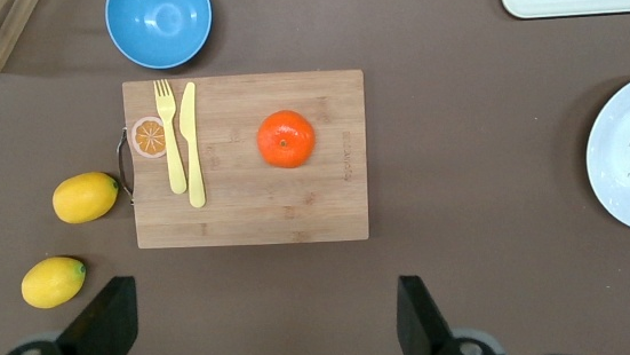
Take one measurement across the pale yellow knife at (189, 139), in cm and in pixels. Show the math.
Real span ≈ 16.6 cm
Edges: (185, 87), (196, 207)
Span in pixels = sqrt((196 - 185)^2 + (207 - 87)^2) = 121 px
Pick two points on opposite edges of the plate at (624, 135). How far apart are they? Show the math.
Real span ≈ 18.0 cm
Edges: (622, 88), (622, 221)
Span in pixels = 221 - 88 = 133 px
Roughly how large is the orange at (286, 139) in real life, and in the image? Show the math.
Real span ≈ 7.3 cm
Edges: (257, 139), (315, 139)
Span in pixels = 315 - 257 = 58 px
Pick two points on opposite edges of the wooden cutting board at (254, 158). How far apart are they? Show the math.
Real span ≈ 32.3 cm
Edges: (132, 164), (365, 154)
Span in pixels = sqrt((365 - 132)^2 + (164 - 154)^2) = 233 px
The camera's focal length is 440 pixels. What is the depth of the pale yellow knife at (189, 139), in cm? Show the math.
Distance = focal length * real span / span in pixels = 440 * 16.6 / 121 = 60.4 cm
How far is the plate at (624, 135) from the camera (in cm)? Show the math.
Distance = focal length * real span / span in pixels = 440 * 18.0 / 133 = 59.5 cm
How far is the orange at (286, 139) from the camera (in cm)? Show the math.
Distance = focal length * real span / span in pixels = 440 * 7.3 / 58 = 55.4 cm
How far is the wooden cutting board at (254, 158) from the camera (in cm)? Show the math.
Distance = focal length * real span / span in pixels = 440 * 32.3 / 233 = 61.0 cm
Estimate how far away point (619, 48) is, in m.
0.597
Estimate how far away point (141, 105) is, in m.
0.608
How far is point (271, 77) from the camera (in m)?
0.597
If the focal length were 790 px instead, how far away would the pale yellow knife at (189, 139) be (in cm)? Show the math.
Distance = focal length * real span / span in pixels = 790 * 16.6 / 121 = 108.4 cm
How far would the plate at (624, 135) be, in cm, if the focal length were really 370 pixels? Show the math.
Distance = focal length * real span / span in pixels = 370 * 18.0 / 133 = 50.1 cm
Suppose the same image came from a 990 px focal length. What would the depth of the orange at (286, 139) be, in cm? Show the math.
Distance = focal length * real span / span in pixels = 990 * 7.3 / 58 = 124.6 cm
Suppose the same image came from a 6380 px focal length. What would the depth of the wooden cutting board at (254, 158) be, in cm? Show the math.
Distance = focal length * real span / span in pixels = 6380 * 32.3 / 233 = 884.4 cm
